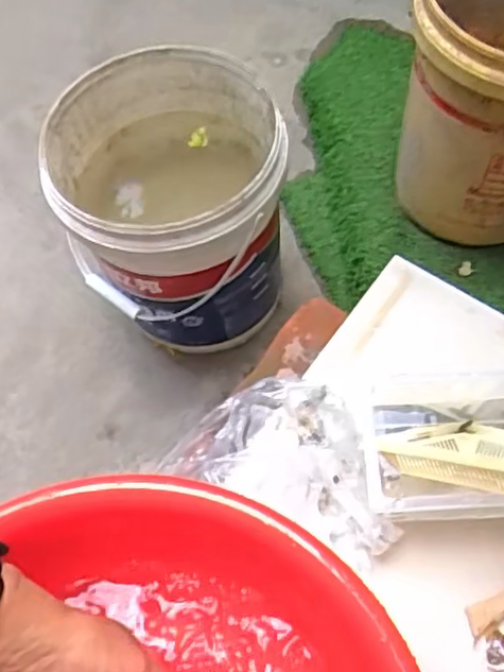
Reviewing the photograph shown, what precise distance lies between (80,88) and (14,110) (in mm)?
510

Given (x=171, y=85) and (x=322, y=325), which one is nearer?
(x=322, y=325)

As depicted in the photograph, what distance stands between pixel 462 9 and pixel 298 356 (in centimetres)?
72.5

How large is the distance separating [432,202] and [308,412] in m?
0.583

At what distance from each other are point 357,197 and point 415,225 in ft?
0.357

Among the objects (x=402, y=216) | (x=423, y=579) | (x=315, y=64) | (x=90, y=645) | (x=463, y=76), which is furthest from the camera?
(x=315, y=64)

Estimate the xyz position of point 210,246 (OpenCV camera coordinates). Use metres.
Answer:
(-0.048, -0.106, 0.808)

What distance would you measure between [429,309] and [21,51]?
103.8 centimetres

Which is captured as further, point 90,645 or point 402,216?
point 402,216

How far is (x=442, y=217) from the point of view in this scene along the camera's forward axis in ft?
3.509

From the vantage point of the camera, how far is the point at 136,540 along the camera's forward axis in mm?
466

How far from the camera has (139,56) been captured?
0.893 m

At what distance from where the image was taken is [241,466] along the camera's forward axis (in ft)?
1.803

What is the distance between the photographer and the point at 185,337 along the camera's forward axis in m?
1.020

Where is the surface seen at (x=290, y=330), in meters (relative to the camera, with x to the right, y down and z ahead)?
(0.038, -0.005, 0.661)

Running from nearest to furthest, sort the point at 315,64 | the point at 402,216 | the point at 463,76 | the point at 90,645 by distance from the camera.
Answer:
the point at 90,645 < the point at 463,76 < the point at 402,216 < the point at 315,64

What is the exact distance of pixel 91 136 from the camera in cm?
91.5

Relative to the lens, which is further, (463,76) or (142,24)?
(142,24)

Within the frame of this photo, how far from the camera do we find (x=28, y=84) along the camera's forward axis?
4.188ft

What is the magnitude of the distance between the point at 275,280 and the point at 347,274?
136 mm

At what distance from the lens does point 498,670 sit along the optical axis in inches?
19.32

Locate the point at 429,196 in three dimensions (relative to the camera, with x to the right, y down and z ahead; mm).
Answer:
(279, -218, 1047)

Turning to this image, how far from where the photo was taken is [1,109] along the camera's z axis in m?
1.328
